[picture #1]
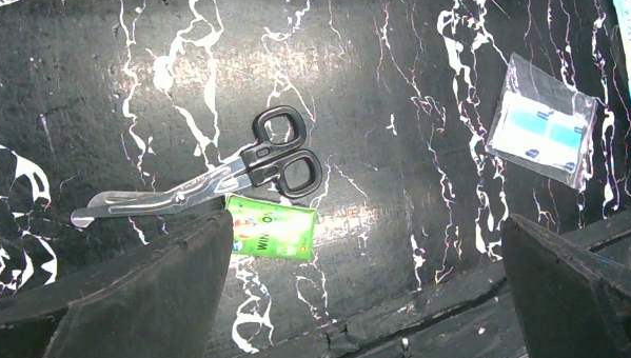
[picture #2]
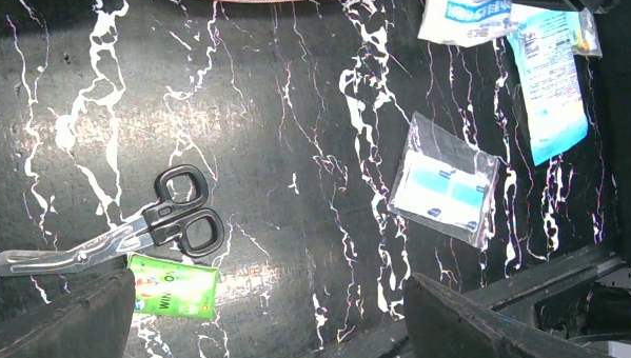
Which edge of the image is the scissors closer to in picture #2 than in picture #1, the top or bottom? bottom
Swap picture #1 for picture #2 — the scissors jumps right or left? left
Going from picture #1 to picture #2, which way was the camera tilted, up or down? up
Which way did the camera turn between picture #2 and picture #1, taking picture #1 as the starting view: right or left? right
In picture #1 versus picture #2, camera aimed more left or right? left
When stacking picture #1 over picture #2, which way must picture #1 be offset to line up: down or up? down
